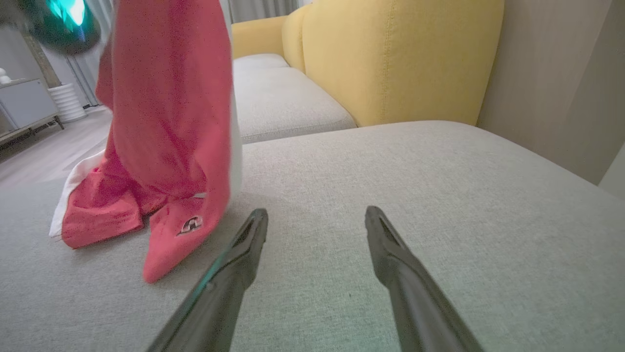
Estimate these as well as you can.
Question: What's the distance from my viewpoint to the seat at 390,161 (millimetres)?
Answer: 324 millimeters

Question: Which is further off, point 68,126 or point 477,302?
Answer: Point 68,126

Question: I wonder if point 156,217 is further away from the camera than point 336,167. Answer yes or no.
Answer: No

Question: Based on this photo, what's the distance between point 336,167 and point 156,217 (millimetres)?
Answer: 212 millimeters

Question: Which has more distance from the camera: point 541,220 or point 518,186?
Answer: Point 518,186

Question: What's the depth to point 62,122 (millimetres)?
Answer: 2448 millimeters

